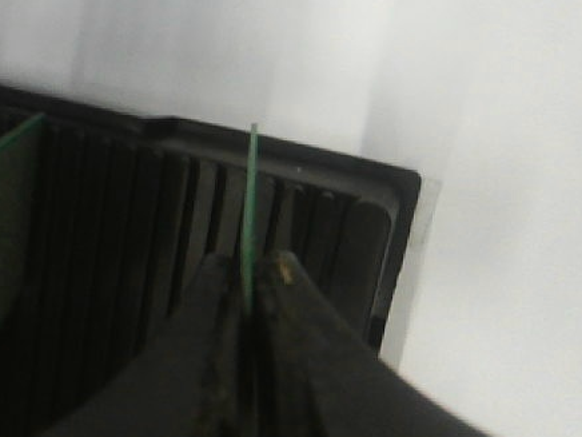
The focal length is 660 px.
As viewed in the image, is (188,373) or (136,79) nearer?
(188,373)

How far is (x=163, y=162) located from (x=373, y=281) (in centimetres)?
7.5

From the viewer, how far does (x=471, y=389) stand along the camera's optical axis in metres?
0.239

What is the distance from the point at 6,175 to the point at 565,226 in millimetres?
175

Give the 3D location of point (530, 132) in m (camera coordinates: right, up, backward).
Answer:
(0.079, 0.028, -0.222)

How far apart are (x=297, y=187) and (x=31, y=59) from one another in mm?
122

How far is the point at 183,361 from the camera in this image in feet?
0.260

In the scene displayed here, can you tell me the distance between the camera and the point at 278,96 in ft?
0.766

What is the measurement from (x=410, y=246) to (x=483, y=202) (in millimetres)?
29

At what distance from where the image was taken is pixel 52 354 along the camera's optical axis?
22.7 centimetres

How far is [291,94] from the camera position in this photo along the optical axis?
9.15 inches

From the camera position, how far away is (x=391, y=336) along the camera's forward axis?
24.0cm

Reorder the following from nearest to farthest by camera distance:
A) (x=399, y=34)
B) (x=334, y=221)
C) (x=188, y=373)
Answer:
(x=188, y=373), (x=334, y=221), (x=399, y=34)

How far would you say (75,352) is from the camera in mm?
225

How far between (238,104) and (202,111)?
0.045ft

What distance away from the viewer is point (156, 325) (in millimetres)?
217

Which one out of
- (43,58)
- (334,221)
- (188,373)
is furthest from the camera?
(43,58)

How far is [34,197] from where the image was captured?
0.709 ft

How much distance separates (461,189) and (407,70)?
4.4 cm

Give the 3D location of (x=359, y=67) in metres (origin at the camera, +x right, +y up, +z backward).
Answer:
(0.024, 0.053, -0.227)

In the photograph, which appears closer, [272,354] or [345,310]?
[272,354]

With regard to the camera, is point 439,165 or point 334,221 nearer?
point 334,221

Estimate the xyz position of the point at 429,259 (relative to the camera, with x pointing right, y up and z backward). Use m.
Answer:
(0.047, -0.014, -0.234)
